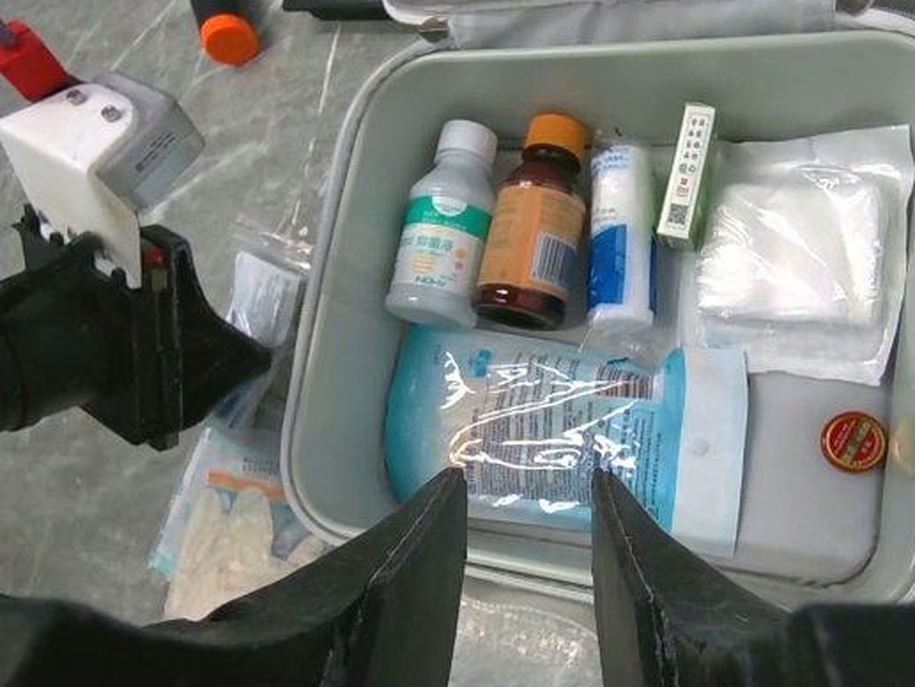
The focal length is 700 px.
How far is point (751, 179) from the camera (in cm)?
31.5
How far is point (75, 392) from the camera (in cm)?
28.5
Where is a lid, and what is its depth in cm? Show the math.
Pixel: (461, 135)
Edge pixels: (441, 136), (497, 146)
Size in pixels = √((497 − 441)² + (146 − 136)²) = 57 px
Actual size ≈ 2.8 cm
Depth = focal length × actual size ÷ size in pixels = 700 × 2.8 ÷ 57 = 34.4 cm
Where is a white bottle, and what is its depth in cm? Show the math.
Pixel: (450, 199)
Edge pixels: (428, 323), (461, 122)
Size in pixels = √((461 − 428)² + (323 − 122)²) = 204 px
Actual size ≈ 10.1 cm
Depth = focal length × actual size ÷ size in pixels = 700 × 10.1 ÷ 204 = 34.7 cm
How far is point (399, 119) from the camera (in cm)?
33.0
